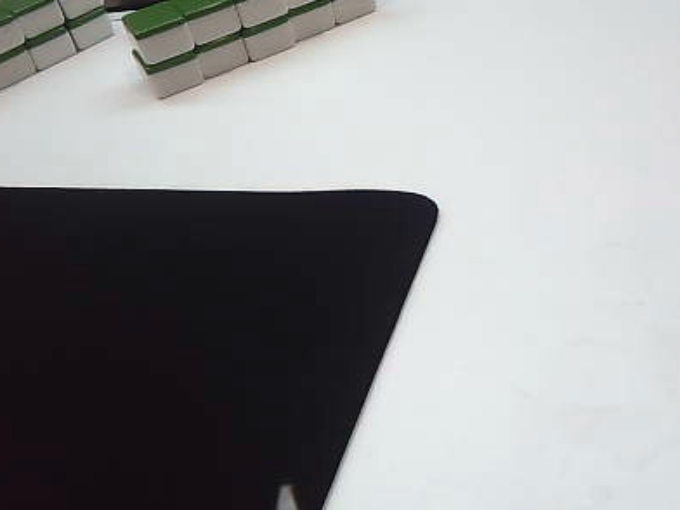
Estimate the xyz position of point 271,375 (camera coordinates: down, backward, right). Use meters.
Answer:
(0.043, -0.286, -0.024)

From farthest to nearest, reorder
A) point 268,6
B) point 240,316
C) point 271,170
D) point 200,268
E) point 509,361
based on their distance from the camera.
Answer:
point 268,6
point 271,170
point 200,268
point 240,316
point 509,361

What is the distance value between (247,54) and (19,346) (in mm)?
261

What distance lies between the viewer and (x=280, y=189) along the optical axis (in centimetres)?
38.8

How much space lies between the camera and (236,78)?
19.94 inches

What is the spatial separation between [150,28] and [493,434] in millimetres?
346

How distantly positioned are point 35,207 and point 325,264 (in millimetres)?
181

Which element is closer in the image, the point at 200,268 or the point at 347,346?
the point at 347,346

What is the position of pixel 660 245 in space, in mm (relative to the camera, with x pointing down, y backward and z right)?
(-4, -295, 122)

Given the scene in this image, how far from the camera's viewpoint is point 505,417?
25.0 cm

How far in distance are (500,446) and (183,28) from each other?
349 millimetres

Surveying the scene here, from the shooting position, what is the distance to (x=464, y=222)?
1.094 feet

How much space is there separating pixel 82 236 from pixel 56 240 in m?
0.013

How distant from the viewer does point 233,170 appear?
1.356 ft

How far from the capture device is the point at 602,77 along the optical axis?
0.402 metres

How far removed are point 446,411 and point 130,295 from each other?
153mm

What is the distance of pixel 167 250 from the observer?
1.187ft

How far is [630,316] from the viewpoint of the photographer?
0.270 meters

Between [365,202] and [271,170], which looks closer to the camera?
[365,202]

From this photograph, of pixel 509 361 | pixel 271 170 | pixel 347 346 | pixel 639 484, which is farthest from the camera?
pixel 271 170

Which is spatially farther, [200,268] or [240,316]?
[200,268]

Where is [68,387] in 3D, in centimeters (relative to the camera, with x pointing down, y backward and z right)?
(4.9, -30.5, -10.1)

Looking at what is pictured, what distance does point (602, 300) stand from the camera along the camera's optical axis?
27.9cm
